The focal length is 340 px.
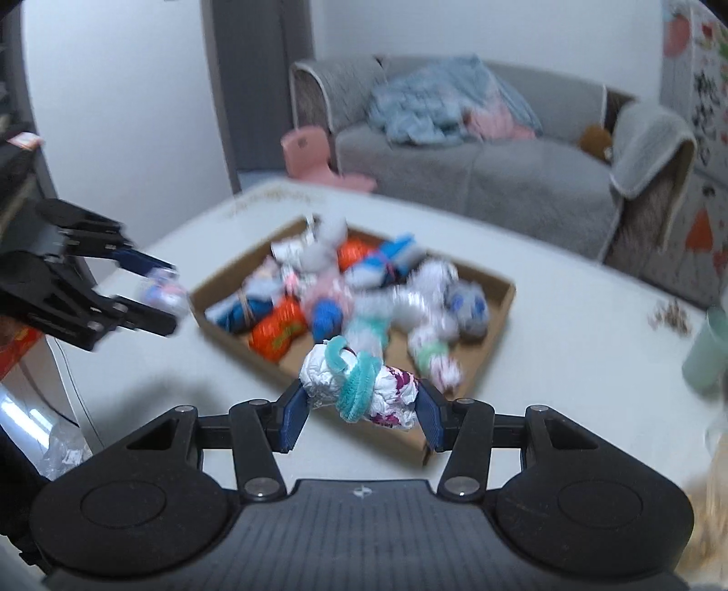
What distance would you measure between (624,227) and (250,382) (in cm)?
122.5

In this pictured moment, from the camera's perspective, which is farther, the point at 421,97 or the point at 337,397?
the point at 421,97

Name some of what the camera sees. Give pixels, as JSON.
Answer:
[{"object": "teal band", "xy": [364, 387]}]

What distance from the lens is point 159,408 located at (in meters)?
0.31

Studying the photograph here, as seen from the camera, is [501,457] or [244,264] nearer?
[501,457]

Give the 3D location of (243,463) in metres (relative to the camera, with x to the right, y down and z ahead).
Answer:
(-0.026, 0.033, 0.065)

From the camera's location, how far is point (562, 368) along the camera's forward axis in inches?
12.42

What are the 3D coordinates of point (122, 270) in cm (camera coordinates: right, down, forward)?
(-44.9, -7.4, 52.0)

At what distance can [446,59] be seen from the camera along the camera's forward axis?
1.26 metres

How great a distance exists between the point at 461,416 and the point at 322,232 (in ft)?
1.19

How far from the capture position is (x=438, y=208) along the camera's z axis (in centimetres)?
124.4

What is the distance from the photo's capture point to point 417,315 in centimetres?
33.4

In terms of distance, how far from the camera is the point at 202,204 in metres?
1.47

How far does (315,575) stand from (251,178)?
2520 millimetres

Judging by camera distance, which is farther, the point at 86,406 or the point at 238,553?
the point at 86,406

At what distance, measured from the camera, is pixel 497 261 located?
1.515 feet

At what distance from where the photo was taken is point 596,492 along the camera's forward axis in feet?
0.15

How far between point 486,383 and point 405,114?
1230mm
